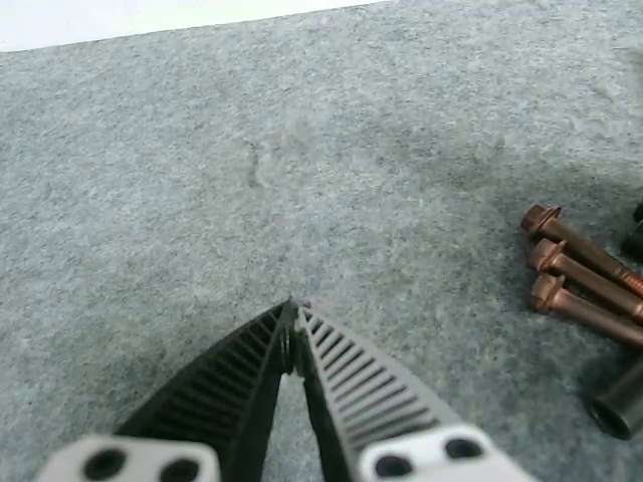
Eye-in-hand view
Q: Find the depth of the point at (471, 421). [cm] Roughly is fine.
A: roughly 16 cm
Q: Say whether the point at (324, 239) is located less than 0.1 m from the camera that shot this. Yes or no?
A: no
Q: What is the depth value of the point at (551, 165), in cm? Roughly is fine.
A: roughly 23 cm
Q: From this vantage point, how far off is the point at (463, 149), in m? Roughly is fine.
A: roughly 0.25 m
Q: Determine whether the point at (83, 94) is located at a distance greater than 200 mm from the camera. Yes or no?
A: yes
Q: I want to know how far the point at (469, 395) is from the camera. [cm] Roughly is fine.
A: roughly 17 cm
